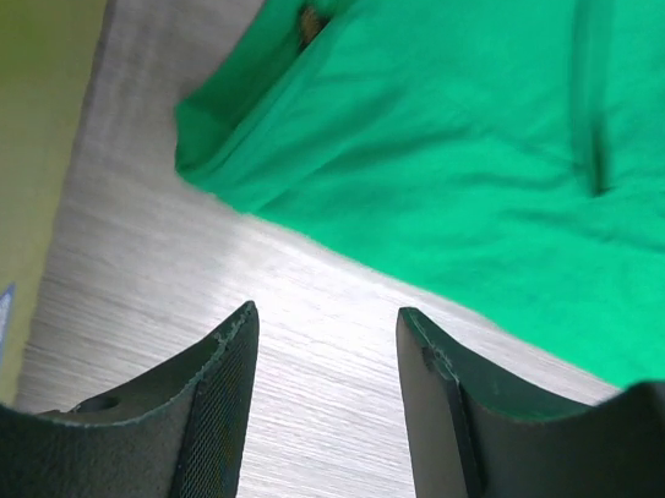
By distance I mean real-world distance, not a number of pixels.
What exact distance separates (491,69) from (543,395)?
17.5 cm

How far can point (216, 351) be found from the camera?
106 millimetres

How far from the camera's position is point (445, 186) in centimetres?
23.2

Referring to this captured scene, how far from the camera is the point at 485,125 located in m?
0.223

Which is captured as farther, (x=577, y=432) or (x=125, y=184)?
(x=125, y=184)

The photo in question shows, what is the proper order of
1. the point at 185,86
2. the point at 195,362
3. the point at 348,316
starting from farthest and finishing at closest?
1. the point at 348,316
2. the point at 185,86
3. the point at 195,362

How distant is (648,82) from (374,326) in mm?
179

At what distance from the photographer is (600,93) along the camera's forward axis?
0.223m

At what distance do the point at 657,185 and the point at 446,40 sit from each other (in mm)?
137

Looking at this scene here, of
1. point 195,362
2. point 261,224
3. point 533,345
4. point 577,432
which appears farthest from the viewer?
point 533,345

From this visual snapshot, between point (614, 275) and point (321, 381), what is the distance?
0.571 feet

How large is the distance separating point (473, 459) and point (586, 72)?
8.24 inches

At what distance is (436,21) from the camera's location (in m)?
0.204

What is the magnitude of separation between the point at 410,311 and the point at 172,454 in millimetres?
86

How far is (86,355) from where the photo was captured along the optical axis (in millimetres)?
249

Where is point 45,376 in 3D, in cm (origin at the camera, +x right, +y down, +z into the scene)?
(-15.0, 6.7, 25.1)

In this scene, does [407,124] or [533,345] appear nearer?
[407,124]

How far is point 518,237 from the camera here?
0.247m

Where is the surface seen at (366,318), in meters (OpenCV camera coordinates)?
(0.019, 0.038, 0.258)

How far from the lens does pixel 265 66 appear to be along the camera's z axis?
0.668 feet

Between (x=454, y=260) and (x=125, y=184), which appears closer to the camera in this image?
(x=125, y=184)

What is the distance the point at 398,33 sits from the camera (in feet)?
0.670

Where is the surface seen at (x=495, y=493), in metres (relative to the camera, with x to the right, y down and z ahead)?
(0.022, 0.033, 0.063)
